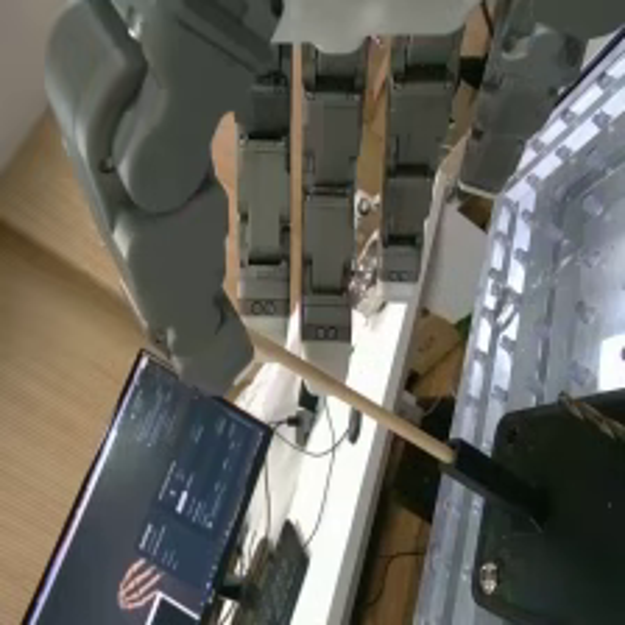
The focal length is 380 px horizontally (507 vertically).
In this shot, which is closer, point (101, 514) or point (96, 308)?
point (101, 514)

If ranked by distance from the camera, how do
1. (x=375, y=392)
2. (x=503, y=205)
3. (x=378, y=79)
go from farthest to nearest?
(x=378, y=79), (x=375, y=392), (x=503, y=205)

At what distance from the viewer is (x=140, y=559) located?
76.5cm

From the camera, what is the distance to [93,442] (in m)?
2.353

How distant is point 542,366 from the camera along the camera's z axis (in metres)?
0.205

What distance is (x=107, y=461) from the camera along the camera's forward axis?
0.797 m

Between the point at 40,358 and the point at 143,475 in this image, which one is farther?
the point at 40,358

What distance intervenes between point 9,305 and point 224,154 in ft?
5.418

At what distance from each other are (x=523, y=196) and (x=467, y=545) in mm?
190

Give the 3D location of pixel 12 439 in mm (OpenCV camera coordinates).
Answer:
(-1791, 571, 2234)

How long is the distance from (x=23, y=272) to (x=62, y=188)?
1.593 ft

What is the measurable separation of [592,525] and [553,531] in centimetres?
1.6

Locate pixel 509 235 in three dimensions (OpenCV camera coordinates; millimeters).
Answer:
(142, -42, 281)

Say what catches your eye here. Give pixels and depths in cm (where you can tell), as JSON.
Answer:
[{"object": "dark block", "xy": [559, 517], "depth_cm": 14.9}, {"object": "monitor", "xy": [154, 489], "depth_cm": 79.3}, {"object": "thin wooden chopstick", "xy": [355, 400]}]

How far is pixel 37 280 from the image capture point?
7.975 feet

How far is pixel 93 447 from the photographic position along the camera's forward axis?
2.347 meters

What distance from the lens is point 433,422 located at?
892mm

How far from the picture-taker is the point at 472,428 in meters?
0.239
